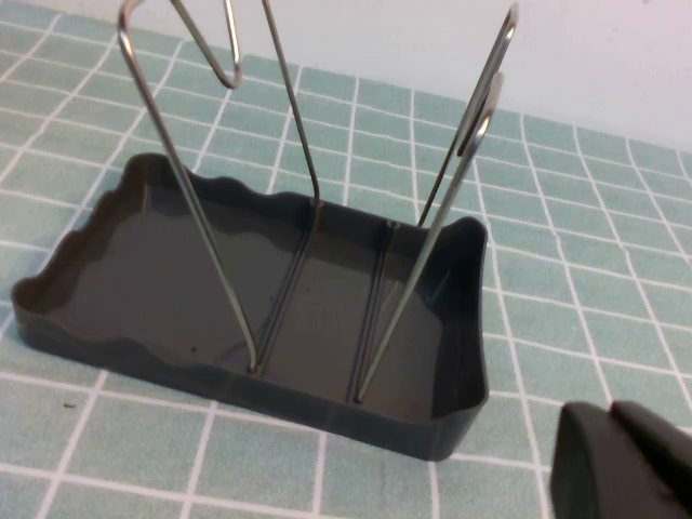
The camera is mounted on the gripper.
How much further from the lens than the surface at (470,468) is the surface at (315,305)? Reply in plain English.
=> Relative to the surface at (470,468), the surface at (315,305) is further back by 5.5 centimetres.
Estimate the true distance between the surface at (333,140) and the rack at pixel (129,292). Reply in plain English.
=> In the real scene, the surface at (333,140) and the rack at pixel (129,292) are separated by 24.1 centimetres, point to point.
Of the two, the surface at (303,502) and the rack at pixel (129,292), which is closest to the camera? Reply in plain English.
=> Of the surface at (303,502) and the rack at pixel (129,292), the lower depth value goes to the surface at (303,502).
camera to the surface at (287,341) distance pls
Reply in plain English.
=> Measured from the camera, the surface at (287,341) is 34.6 centimetres away.
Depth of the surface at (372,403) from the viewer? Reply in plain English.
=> The camera sees the surface at (372,403) at a depth of 32.9 centimetres.
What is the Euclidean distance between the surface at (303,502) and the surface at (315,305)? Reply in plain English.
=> The distance separating the surface at (303,502) and the surface at (315,305) is roughly 12.0 centimetres.
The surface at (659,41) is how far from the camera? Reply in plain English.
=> In this image, the depth of the surface at (659,41) is roughly 60.4 centimetres.
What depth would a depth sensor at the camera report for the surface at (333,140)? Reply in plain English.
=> Looking through the camera, the surface at (333,140) is about 52.7 centimetres away.
